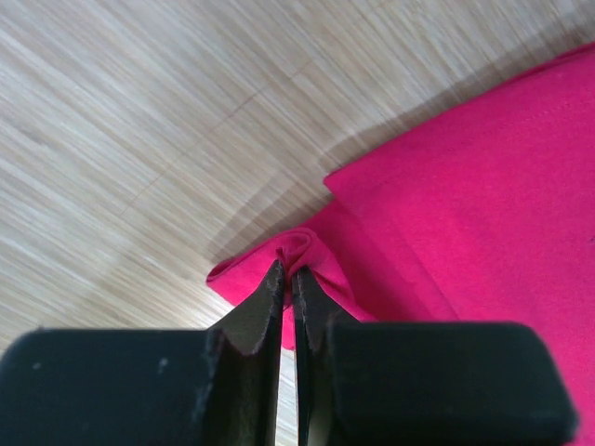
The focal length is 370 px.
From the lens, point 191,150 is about 0.166 m away.
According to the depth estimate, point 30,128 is 0.167 m from the camera.
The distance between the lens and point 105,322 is 0.247 m.
